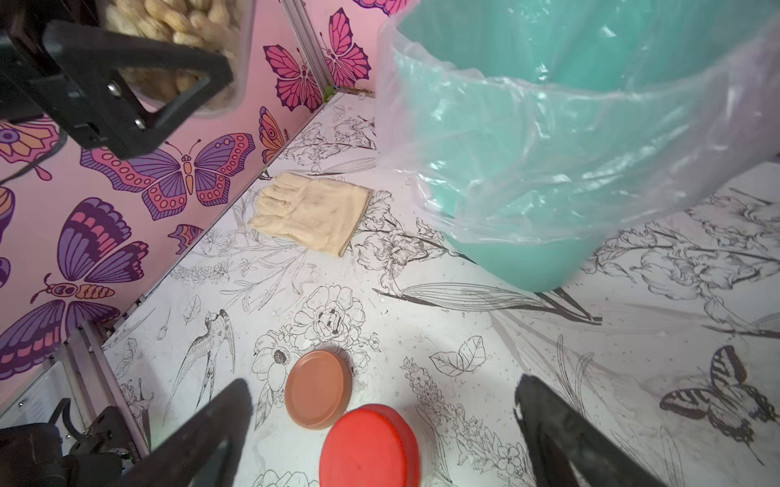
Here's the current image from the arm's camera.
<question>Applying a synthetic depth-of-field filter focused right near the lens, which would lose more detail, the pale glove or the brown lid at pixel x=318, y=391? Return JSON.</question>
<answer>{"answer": "the pale glove"}</answer>
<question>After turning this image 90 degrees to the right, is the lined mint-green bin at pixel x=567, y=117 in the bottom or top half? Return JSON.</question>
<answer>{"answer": "bottom"}</answer>
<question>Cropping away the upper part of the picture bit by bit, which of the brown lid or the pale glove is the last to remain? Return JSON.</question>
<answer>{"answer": "the brown lid"}</answer>
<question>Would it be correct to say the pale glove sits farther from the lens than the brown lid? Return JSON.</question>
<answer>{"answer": "yes"}</answer>
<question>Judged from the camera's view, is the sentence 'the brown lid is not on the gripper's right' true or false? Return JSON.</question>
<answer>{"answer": "true"}</answer>
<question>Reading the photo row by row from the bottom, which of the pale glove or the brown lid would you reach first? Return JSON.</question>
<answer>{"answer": "the brown lid"}</answer>
